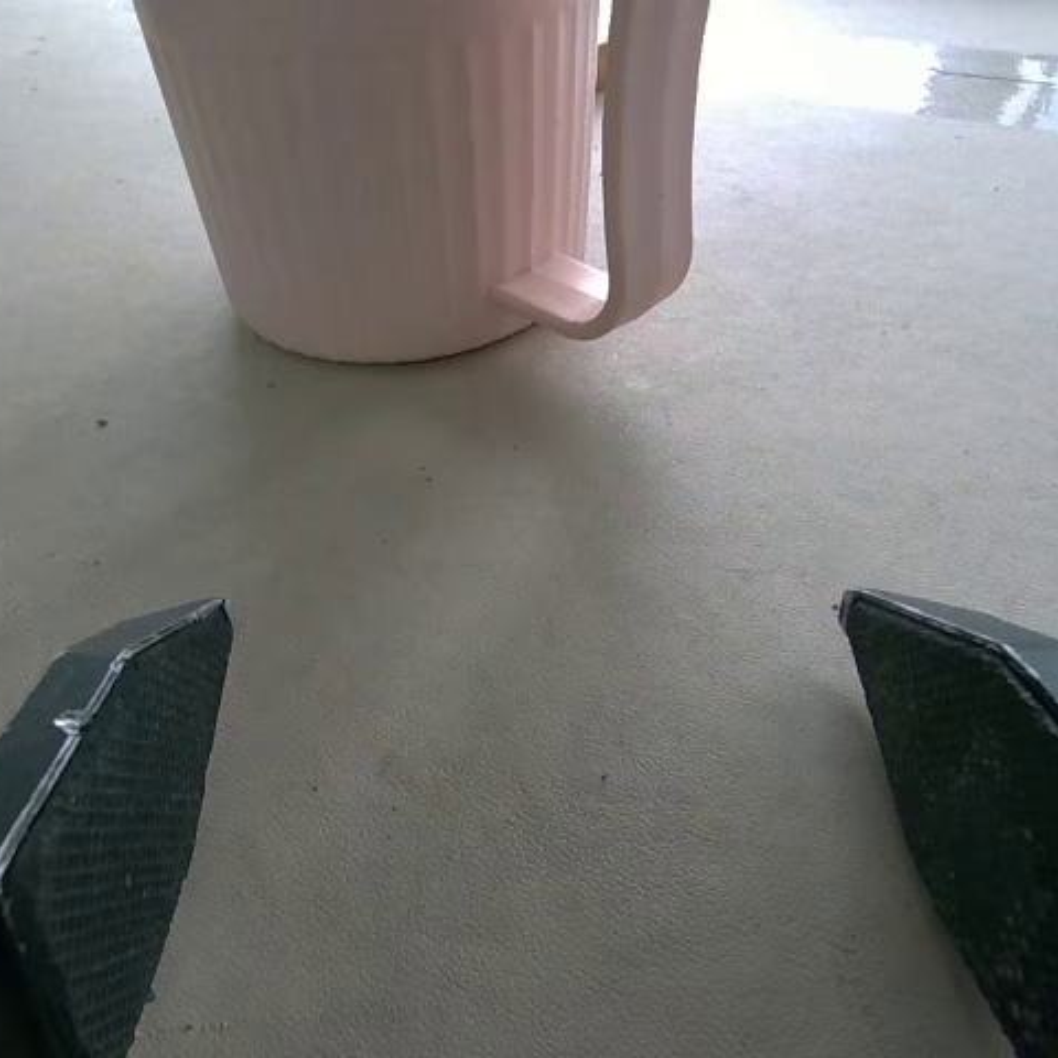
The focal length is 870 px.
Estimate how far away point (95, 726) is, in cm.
6.8
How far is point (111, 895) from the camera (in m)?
0.068
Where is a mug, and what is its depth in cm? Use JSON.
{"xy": [397, 179], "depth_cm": 13.1}
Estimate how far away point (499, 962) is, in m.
0.085
